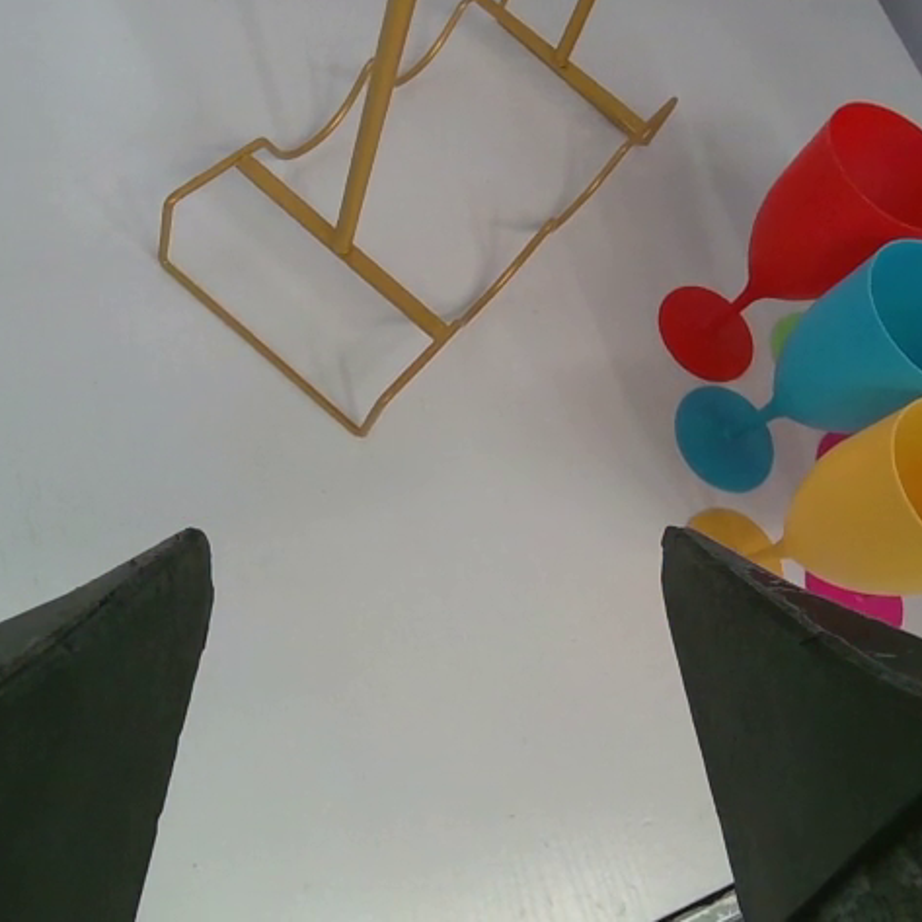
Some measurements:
If the red disc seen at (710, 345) were dragged vertically to the bottom of the photo, would the bottom-left quarter contain it? Answer: no
Seen through the front of a slide of this image, which side holds the red disc, left or right? Answer: right
